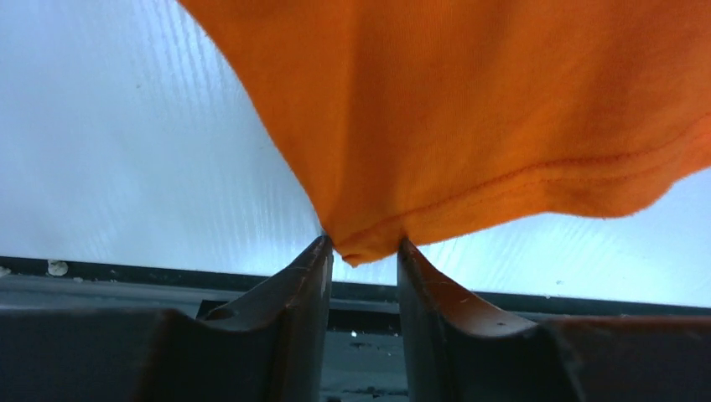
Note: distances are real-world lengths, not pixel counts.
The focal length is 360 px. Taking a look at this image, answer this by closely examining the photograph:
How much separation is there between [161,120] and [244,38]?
0.139 ft

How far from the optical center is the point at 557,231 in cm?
14.7

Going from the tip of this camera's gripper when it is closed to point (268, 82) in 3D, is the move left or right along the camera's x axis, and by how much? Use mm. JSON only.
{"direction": "left", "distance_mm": 27}

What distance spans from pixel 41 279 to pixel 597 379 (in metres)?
0.23

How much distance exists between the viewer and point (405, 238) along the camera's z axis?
0.14m

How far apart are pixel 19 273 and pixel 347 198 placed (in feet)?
0.55

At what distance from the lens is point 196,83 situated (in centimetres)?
10.8

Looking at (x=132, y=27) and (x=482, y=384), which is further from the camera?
(x=132, y=27)

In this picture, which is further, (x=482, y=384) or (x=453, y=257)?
(x=453, y=257)

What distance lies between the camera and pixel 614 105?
10.9 cm

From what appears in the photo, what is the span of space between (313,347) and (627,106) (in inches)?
4.54

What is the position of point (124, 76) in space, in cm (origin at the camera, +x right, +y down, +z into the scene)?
(-7.0, -3.7, 10.6)

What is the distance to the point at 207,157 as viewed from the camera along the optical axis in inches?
4.91

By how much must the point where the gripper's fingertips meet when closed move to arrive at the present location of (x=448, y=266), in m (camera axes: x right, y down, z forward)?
(0.038, 0.010, 0.011)

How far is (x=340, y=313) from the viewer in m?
0.19

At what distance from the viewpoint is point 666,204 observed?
5.39 inches

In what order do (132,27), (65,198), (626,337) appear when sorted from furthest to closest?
(65,198) > (132,27) > (626,337)

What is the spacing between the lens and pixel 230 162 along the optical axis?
0.13 meters

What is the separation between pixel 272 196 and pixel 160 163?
4.0 centimetres

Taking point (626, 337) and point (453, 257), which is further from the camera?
point (453, 257)

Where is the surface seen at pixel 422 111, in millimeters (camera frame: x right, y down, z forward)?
(19, -27, 110)

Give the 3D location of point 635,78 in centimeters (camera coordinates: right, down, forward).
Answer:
(7.9, -3.5, 10.3)

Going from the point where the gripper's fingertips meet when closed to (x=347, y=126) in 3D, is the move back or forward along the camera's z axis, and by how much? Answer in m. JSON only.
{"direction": "back", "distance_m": 0.035}

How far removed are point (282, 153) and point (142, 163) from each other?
51 mm

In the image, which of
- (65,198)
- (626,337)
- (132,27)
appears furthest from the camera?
(65,198)

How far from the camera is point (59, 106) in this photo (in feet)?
0.37

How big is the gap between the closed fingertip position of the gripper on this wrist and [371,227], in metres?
0.02
